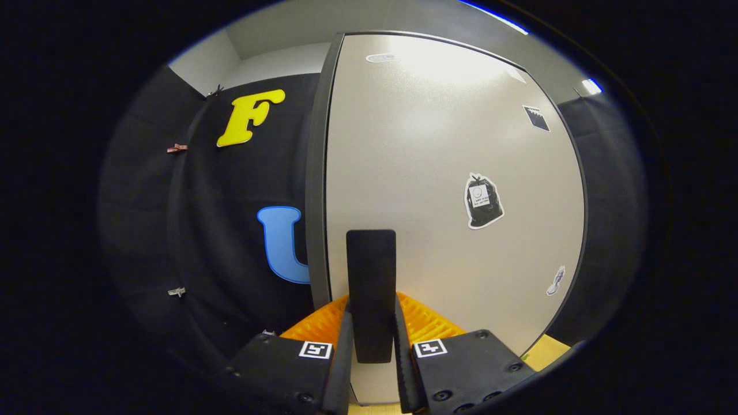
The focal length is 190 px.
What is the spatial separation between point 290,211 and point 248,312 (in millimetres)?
508

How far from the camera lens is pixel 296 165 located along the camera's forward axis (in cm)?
57.1

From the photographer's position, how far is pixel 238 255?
52.8 cm

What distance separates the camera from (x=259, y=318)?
1.735 ft

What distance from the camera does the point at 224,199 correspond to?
20.41 inches

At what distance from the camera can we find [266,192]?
1.804ft

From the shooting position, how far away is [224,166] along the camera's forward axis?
0.514m

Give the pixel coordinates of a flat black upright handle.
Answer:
[371, 266]

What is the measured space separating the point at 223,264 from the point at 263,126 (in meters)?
0.599

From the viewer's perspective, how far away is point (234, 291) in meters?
0.514

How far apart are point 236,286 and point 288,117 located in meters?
0.741

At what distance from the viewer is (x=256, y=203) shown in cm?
54.4

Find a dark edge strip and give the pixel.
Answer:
(317, 173)

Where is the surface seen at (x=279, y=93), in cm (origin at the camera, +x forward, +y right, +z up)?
(53.8, -38.2, 56.8)

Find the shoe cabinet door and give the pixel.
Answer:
[439,143]

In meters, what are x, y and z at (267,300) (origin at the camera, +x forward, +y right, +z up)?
(0.541, -0.382, -0.352)

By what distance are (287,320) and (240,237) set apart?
38.5 centimetres
